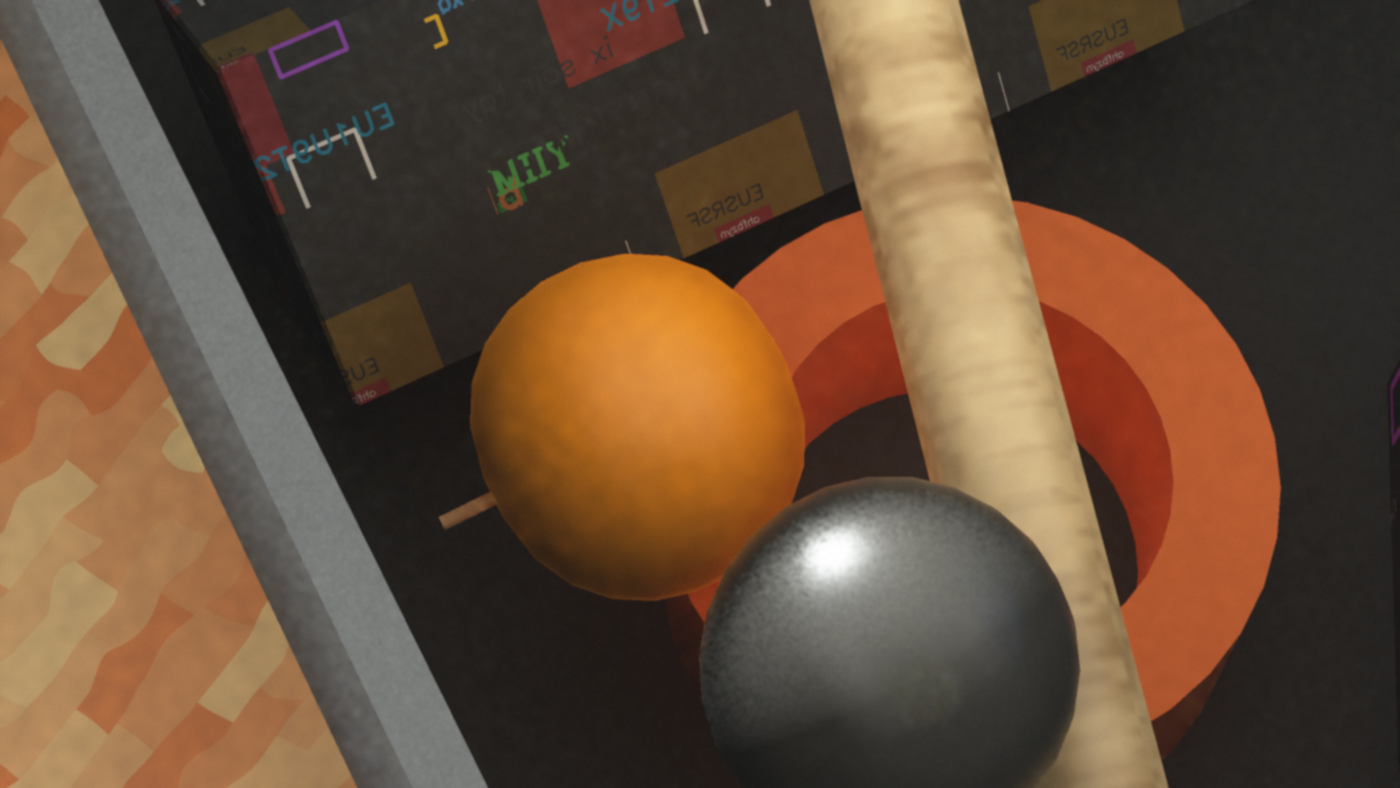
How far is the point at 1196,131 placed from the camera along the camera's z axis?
0.632m

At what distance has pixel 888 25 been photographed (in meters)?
0.488

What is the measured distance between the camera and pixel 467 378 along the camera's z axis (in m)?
0.608

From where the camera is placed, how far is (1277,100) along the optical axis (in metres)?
0.635

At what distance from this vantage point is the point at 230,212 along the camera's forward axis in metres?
0.624

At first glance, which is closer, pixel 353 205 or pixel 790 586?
pixel 790 586

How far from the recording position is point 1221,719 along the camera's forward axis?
22.75 inches

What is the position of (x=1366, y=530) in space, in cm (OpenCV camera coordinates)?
(13.5, 2.8, 59.4)

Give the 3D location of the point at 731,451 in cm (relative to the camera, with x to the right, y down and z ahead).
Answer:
(0.5, 1.0, 49.3)

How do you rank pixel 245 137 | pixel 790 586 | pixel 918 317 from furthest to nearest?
1. pixel 245 137
2. pixel 918 317
3. pixel 790 586

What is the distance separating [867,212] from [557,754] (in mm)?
144

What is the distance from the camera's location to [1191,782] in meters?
0.573

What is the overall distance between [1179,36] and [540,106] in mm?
166

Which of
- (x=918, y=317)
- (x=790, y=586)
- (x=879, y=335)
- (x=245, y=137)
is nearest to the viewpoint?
(x=790, y=586)

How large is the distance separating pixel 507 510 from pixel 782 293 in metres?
0.083

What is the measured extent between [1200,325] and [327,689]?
0.184 meters

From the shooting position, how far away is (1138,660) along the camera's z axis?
1.746 feet

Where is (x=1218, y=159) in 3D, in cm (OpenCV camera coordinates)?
(11.1, -5.0, 62.9)

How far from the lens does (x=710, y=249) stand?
0.620m

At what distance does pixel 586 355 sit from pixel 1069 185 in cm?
17.1

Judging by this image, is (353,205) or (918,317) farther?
(353,205)

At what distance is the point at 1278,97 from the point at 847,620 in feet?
0.858
